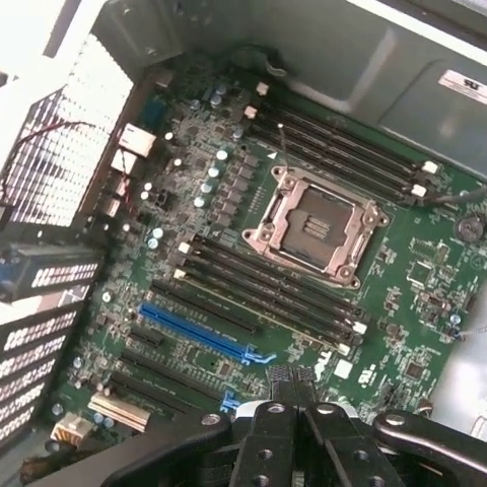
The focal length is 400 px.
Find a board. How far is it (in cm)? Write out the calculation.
Location: (421, 276)
Endpoints: (119, 231), (455, 340)
Size in the image = sqrt((455 - 119)^2 + (340 - 231)^2) = 353 px
Actual size ≈ 28.6 cm
Depth = focal length * actual size / size in the image = 400 * 28.6 / 353 = 32.4 cm
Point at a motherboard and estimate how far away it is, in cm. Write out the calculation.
Location: (282, 238)
Endpoints: (113, 236), (458, 337)
Size in the image = sqrt((458 - 113)^2 + (337 - 236)^2) = 359 px
Actual size ≈ 28.6 cm
Depth = focal length * actual size / size in the image = 400 * 28.6 / 359 = 31.9 cm
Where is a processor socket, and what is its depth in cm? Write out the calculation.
Location: (316, 228)
Endpoints: (268, 206), (363, 249)
Size in the image = sqrt((363 - 268)^2 + (249 - 206)^2) = 104 px
Actual size ≈ 8.3 cm
Depth = focal length * actual size / size in the image = 400 * 8.3 / 104 = 31.9 cm
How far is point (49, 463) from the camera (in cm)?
25.9
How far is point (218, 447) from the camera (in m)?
0.093
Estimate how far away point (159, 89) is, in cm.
31.3
